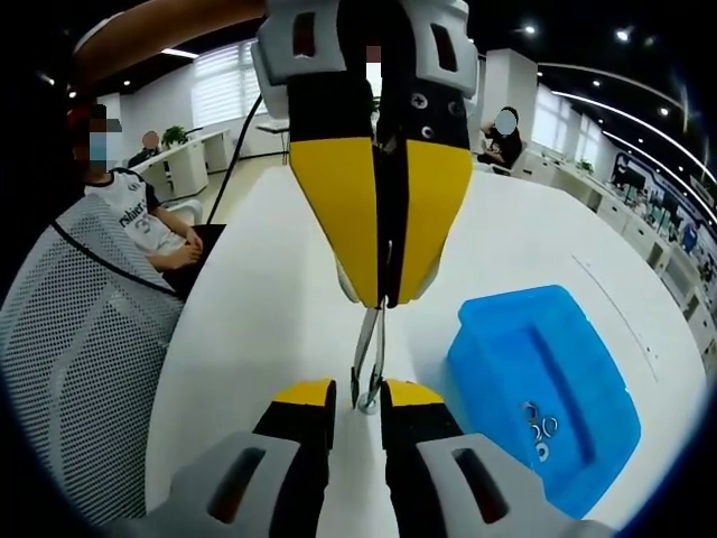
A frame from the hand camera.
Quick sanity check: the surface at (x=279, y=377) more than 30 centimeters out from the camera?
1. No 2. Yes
1.
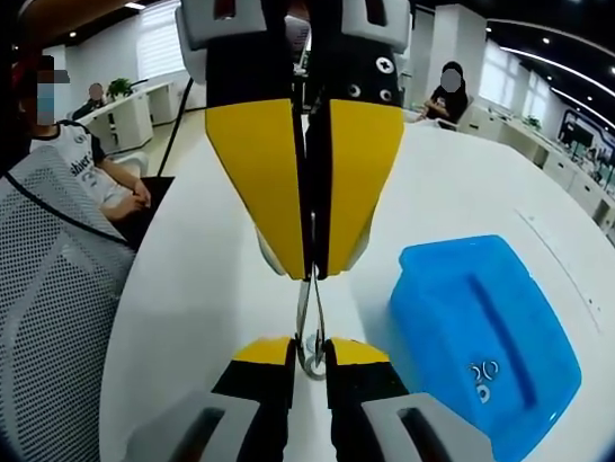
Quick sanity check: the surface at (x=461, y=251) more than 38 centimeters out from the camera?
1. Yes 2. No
2.
